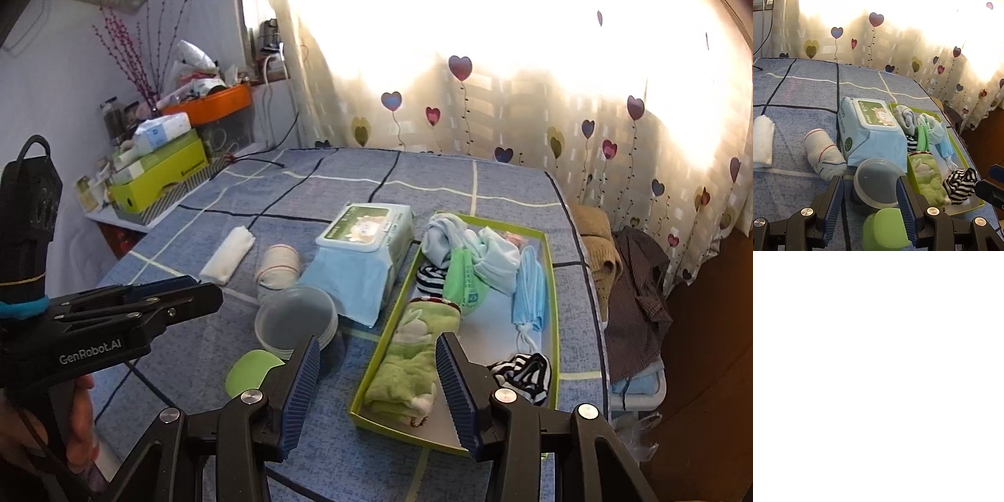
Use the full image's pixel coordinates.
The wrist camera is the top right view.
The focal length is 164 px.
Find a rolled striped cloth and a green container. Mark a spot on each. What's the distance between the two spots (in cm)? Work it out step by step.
Rolled striped cloth: at (823, 154), depth ≈ 21.5 cm
Green container: at (885, 230), depth ≈ 15.0 cm
Difference in the image plane ≈ 10.8 cm
Depth difference = 21.5 - 15.0 = 6.5 cm
Distance = √(difference in the image plane² + depth difference²) = √(10.8² + 6.5²) = 12.6 cm
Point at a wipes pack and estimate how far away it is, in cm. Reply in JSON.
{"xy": [872, 133], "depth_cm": 23.4}
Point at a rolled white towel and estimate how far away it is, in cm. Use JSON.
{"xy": [760, 142], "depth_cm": 21.9}
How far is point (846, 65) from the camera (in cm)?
56.8
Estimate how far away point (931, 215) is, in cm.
7.3
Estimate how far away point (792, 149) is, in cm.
25.4
